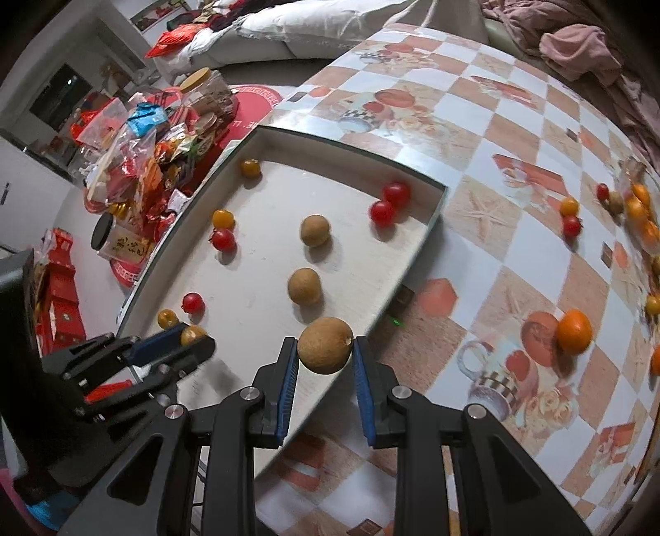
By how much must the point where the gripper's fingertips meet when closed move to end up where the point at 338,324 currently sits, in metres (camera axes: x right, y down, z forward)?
(0.006, -0.017, -0.015)

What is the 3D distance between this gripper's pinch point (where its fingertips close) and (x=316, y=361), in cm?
2.2

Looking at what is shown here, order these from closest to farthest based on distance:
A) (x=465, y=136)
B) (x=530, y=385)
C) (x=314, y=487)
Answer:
(x=530, y=385), (x=314, y=487), (x=465, y=136)

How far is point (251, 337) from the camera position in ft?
0.656

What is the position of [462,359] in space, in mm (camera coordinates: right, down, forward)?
(102, 58, 161)

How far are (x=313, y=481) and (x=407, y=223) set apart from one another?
228 mm

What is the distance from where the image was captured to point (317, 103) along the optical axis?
26.8 centimetres

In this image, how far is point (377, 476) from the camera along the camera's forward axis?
152 mm

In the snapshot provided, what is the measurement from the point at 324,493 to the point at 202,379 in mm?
148

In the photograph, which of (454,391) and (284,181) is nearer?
(454,391)

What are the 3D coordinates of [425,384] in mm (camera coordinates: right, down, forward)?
(74, 76, 164)

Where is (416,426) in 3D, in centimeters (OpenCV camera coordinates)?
(2.6, 4.1, 6.0)

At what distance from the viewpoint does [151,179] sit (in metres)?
0.462

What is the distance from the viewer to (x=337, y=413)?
17.5cm

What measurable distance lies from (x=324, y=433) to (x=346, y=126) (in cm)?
30.2

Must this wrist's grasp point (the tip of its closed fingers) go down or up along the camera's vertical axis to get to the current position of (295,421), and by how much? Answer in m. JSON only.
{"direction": "down", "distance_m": 0.071}

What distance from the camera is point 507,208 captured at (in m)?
0.177

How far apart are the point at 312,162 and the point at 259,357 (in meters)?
0.191

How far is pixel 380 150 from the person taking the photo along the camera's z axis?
22.6cm

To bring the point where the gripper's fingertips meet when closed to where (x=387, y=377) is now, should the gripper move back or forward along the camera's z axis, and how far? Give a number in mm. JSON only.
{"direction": "back", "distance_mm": 42}

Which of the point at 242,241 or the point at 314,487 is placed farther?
the point at 242,241

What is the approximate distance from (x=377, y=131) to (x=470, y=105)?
0.132 metres

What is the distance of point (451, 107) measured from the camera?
21.8 centimetres

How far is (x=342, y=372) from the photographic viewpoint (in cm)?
18.2

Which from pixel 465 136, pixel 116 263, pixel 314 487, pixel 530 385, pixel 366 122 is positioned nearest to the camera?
pixel 530 385

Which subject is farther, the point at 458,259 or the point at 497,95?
the point at 497,95

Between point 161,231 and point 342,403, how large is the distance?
533 mm
